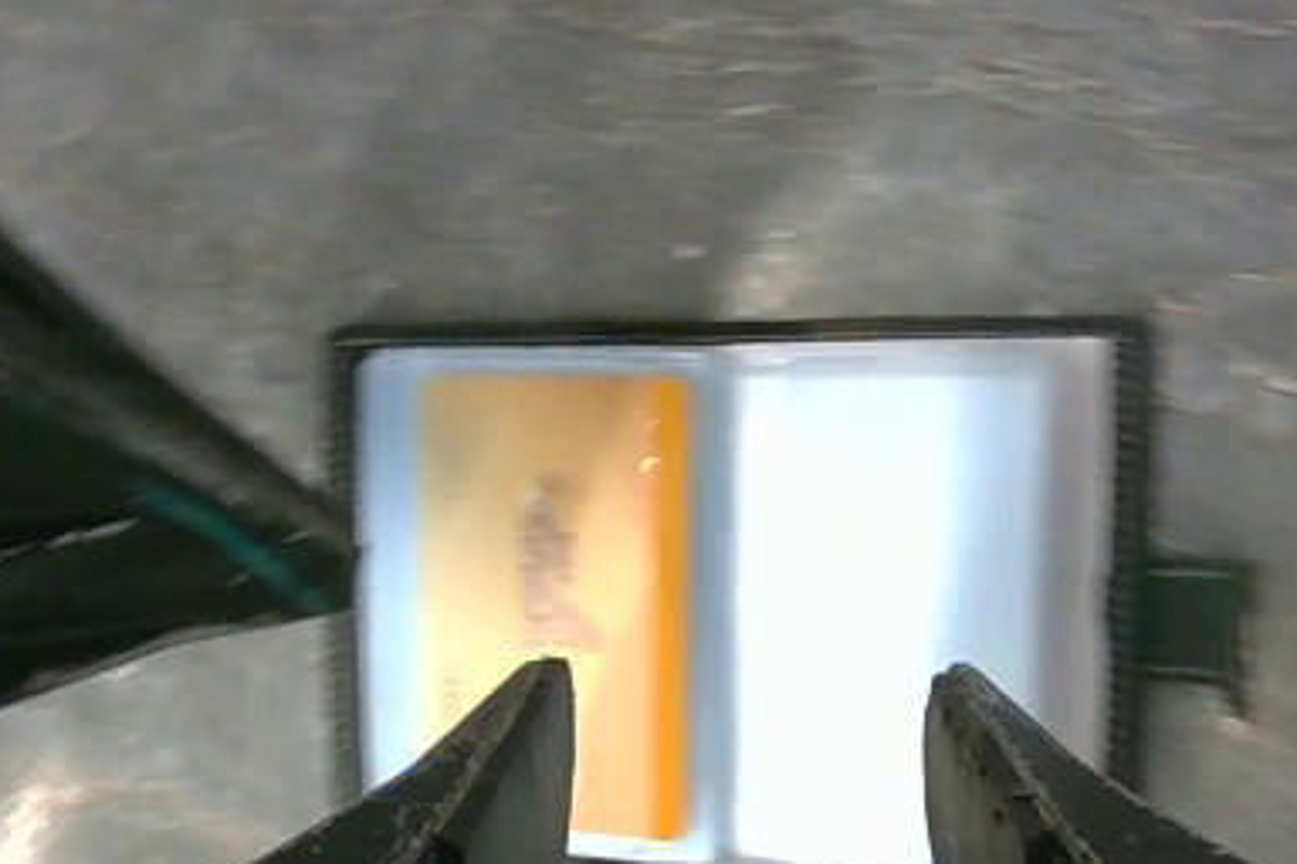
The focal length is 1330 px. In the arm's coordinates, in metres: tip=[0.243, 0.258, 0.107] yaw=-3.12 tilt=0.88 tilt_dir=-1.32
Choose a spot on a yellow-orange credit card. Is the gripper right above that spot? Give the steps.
Yellow-orange credit card: pixel (553, 472)
Going straight down, the gripper lands at: (876, 618)
Gap right in the image ≈ -0.060 m
Gap up in the image ≈ 0.026 m
Image right, in the arm's axes = (cos(yaw), sin(yaw)) = (cos(-3.12), sin(-3.12)) = (-1.000, -0.022)
Image up, in the arm's axes = (-sin(yaw), cos(yaw)) = (0.022, -1.000)
Move = gap right × image right + gap up × image up = -0.060 × (-1.000, -0.022) + 0.026 × (0.022, -1.000) = (0.061, -0.025) m
Target = tip + move = (0.243, 0.258) + (0.061, -0.025) = (0.304, 0.233) m
Distance to move = √(0.061² + (-0.025)²) = 0.066 m
Lined up (within 0.02 m)? 0.066 ≥ 0.02, so no
